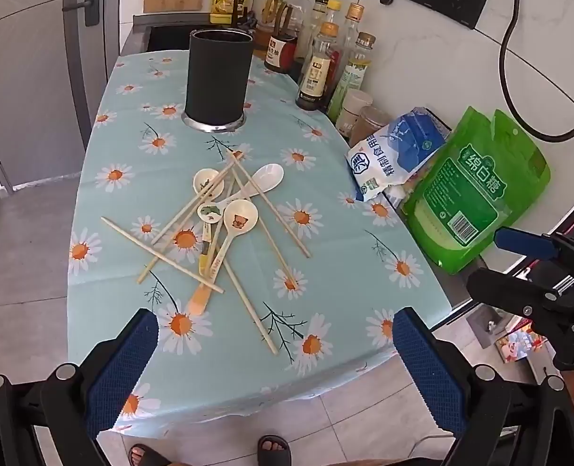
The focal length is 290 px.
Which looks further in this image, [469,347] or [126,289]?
[469,347]

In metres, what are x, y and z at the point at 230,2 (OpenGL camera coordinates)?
(-0.229, 0.966, -0.923)

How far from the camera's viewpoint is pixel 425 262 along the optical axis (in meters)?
0.395

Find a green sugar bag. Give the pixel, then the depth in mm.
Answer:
(472, 191), 335 mm

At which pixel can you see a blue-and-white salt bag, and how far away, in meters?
[399,153], 0.429 meters

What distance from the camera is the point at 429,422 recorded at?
1038 millimetres

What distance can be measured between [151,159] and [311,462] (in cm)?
114.5

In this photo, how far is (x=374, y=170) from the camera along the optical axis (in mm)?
445

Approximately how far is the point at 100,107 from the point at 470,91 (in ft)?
2.173

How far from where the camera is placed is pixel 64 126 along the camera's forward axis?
1128 mm

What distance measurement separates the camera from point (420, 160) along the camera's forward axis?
389mm

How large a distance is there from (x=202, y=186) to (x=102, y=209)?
141 millimetres

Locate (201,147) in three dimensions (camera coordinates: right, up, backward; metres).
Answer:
(-0.136, 0.138, -0.441)

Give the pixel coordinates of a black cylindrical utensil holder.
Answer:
[218, 77]

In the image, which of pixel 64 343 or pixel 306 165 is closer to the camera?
pixel 306 165

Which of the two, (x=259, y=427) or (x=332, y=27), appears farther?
(x=259, y=427)

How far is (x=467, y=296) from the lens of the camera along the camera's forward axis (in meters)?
0.377

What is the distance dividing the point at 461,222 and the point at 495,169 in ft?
0.295

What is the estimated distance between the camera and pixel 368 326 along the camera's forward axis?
1.032 ft

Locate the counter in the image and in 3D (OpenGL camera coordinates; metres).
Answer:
(125,136), at (-0.272, 0.162, -0.419)

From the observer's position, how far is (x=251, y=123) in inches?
20.23
